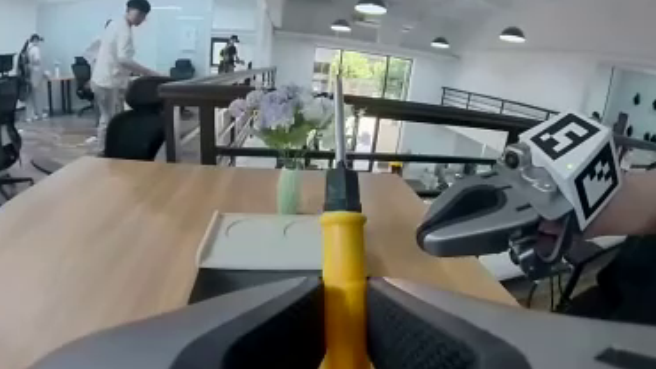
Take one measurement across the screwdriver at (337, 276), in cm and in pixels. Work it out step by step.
Actual size ≈ 1.9 cm
Endpoints: (321, 276), (366, 276)
Size in the image = 366 - 321 = 45 px
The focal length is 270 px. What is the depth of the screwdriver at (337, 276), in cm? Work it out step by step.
Distance = focal length * actual size / size in the image = 270 * 1.9 / 45 = 11.4 cm
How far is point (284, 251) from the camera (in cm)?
41.8
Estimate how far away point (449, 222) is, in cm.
23.2
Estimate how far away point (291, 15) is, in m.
5.667
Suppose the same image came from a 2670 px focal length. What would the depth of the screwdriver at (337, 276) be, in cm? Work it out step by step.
Distance = focal length * actual size / size in the image = 2670 * 1.9 / 45 = 112.7 cm
